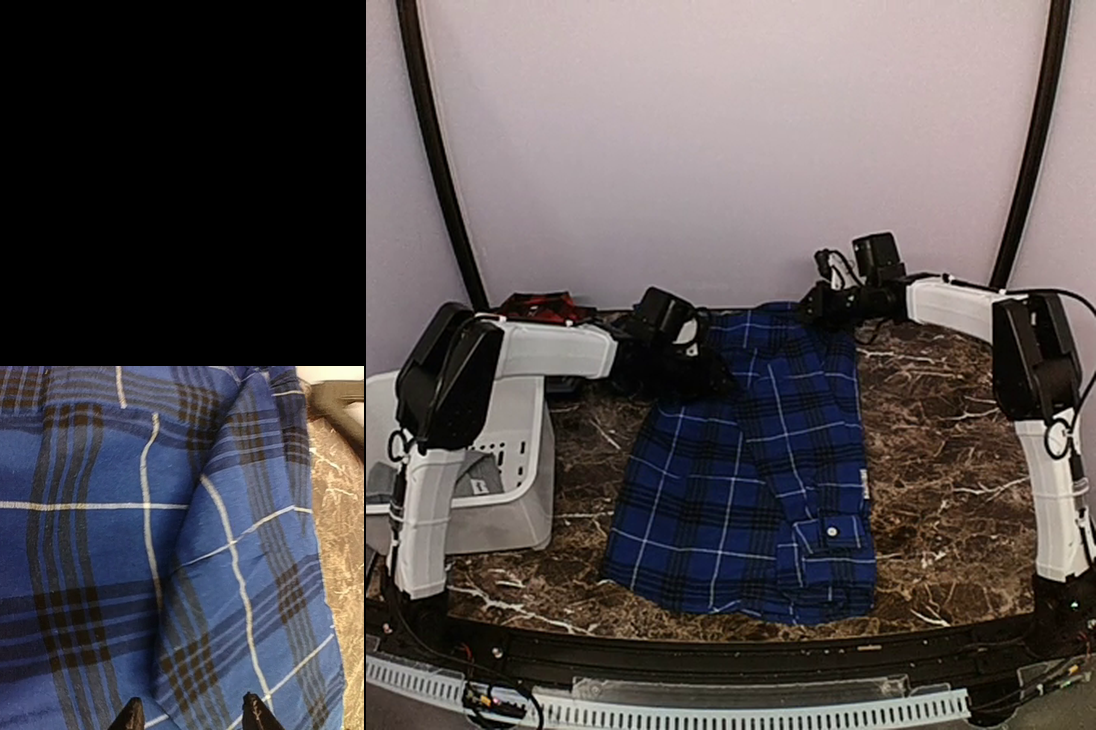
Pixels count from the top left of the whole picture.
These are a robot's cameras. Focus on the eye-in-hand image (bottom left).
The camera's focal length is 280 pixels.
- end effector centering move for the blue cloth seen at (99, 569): Left: 0.048 m and up: 0.027 m.
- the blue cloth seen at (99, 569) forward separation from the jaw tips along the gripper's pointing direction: 0.061 m.
